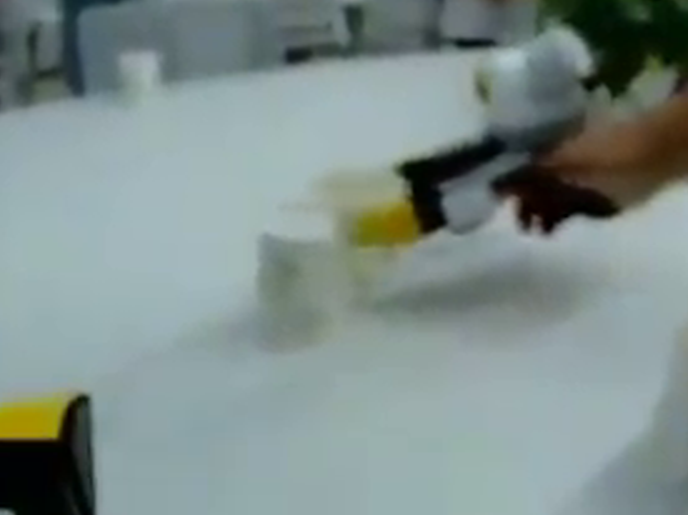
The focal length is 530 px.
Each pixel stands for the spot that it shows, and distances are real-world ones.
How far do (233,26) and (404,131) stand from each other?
542mm

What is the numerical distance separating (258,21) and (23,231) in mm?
794

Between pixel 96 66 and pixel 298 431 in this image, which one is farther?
pixel 96 66

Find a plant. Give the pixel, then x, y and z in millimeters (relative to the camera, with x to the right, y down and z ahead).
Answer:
(641,21), at (447, -342, 649)

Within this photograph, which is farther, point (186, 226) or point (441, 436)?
point (186, 226)

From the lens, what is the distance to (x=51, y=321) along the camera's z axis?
0.375 m

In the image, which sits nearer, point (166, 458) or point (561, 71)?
point (166, 458)

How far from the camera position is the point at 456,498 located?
26.1 cm

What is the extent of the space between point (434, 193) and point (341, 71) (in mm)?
849

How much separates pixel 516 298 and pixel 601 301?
0.245ft

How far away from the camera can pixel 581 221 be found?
524 millimetres

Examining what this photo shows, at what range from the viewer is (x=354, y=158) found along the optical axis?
671 millimetres

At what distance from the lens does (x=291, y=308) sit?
0.352m

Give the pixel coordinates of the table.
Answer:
(278, 508)

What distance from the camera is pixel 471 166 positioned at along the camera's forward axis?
0.357 metres

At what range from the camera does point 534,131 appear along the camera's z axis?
33.2 cm

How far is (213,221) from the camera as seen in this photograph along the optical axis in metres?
0.521

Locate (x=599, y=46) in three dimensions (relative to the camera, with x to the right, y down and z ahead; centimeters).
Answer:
(41.8, -33.5, 74.8)

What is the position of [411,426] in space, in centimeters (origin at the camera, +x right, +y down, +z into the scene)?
(3.9, 10.2, 30.8)
